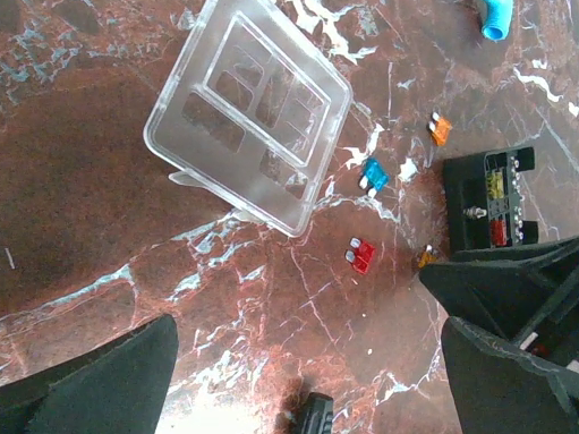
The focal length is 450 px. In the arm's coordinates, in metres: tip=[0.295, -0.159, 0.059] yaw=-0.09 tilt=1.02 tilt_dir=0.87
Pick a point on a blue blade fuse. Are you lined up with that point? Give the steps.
Blue blade fuse: at (375, 178)
Where the gripper would land, going straight down: (195, 296)
Gap right in the picture ≈ 0.121 m
Gap up in the picture ≈ 0.060 m
Picture right, in the arm's axes = (cos(yaw), sin(yaw)) = (cos(-0.09), sin(-0.09)) = (0.996, -0.090)
Picture up, in the arm's axes = (-sin(yaw), cos(yaw)) = (0.090, 0.996)
Move = gap right · picture right + gap up · picture up = 0.121 · (0.996, -0.090) + 0.060 · (0.090, 0.996) = (0.126, 0.049) m
New position = tip + move = (0.295, -0.159) + (0.126, 0.049) = (0.421, -0.110) m
Distance to move = √(0.126² + 0.049²) = 0.135 m
Lined up (within 0.02 m)? 0.135 ≥ 0.02, so no
